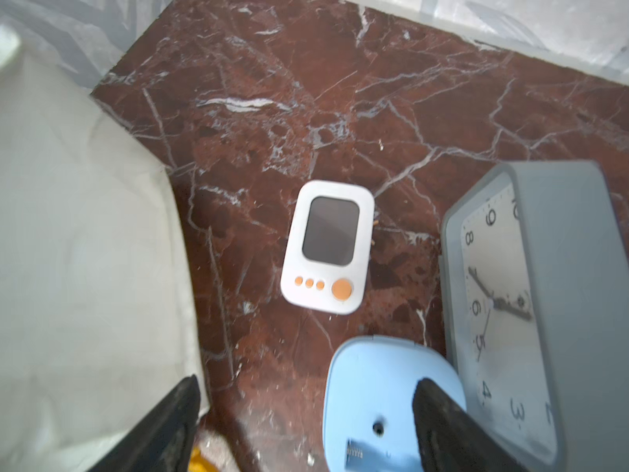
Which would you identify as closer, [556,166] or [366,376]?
[556,166]

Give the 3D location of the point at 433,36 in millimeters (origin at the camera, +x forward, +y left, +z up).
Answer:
(309, -135, 213)

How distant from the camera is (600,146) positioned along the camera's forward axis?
24.7cm

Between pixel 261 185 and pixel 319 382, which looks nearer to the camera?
pixel 319 382

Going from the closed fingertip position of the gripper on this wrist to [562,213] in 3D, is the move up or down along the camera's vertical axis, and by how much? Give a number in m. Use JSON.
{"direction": "up", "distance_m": 0.062}

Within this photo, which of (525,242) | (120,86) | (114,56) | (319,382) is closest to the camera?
(525,242)

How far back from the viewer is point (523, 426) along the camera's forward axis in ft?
0.480

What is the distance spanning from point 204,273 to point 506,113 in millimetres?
334

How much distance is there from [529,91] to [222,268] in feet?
1.143

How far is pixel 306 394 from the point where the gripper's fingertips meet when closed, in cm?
14.3

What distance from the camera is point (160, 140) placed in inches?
12.60

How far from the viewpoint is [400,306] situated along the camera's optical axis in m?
0.230

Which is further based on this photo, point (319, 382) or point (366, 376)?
point (319, 382)

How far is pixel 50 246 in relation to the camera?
145 millimetres

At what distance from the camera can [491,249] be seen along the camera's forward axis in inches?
7.16

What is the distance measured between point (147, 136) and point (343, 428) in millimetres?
361

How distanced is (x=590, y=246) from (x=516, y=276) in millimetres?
36

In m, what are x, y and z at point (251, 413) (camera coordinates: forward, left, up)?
(0.219, 0.054, -0.139)

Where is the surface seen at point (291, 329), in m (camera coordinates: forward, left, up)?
(0.236, 0.022, -0.078)

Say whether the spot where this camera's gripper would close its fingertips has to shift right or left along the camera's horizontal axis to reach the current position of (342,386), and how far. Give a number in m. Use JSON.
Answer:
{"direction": "right", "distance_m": 0.022}

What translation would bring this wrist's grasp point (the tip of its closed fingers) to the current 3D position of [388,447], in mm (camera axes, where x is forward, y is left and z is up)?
(75, -50, -74)

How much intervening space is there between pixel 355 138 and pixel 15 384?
293 mm

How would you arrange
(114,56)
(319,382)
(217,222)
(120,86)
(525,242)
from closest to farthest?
(525,242) → (319,382) → (217,222) → (120,86) → (114,56)

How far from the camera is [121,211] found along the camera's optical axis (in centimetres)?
18.9

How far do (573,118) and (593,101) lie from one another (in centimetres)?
2.6

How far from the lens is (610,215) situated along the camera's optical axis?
0.432 feet

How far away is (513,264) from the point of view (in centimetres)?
16.0
